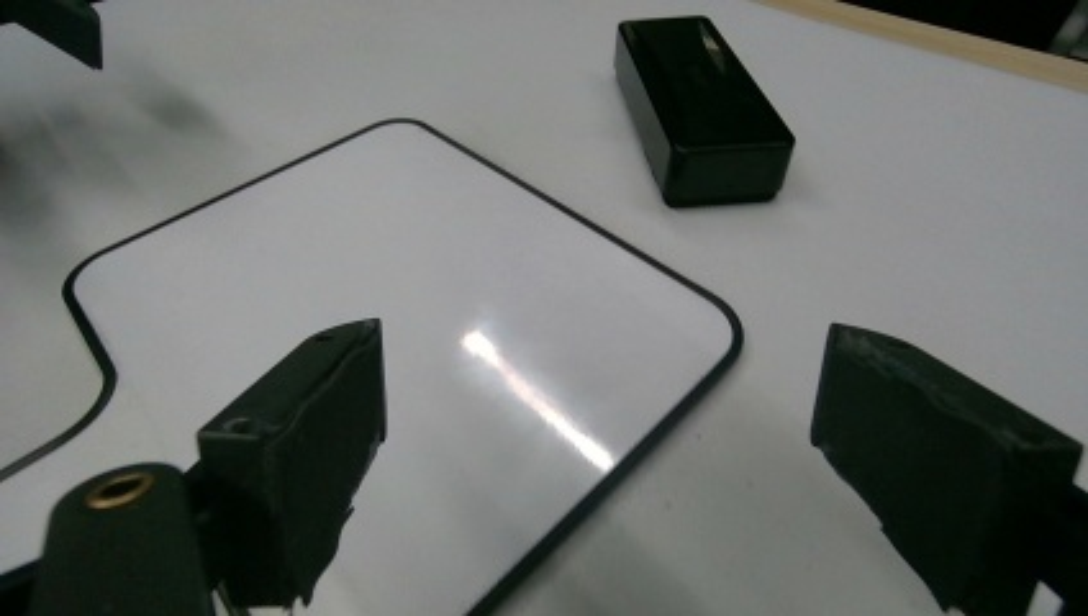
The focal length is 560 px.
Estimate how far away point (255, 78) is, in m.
0.327
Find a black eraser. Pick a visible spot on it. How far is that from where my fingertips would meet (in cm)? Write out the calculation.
Where the fingertips would meet: pixel (587, 340), depth ≈ 11.2 cm
Black eraser: pixel (714, 134), depth ≈ 21.5 cm
Forward = object depth - fingertip depth = 21.5 - 11.2 = 10.3 cm
Right of the fingertips ≈ 5.7 cm
Down from the fingertips ≈ -7.3 cm
Total distance = √(forward² + right² + down²) = √(10.3² + 5.7² + (-7.3)²) = 13.9 cm
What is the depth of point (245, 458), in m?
0.061
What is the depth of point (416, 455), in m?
0.156
